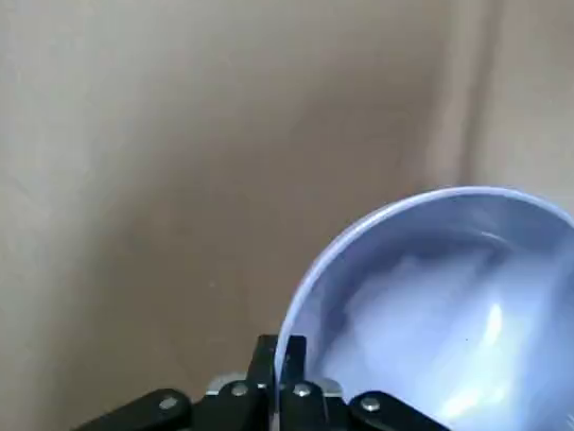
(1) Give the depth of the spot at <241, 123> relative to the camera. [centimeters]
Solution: 17.7
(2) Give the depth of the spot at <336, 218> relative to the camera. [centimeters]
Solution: 18.6
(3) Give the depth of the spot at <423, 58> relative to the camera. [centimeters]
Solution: 17.9
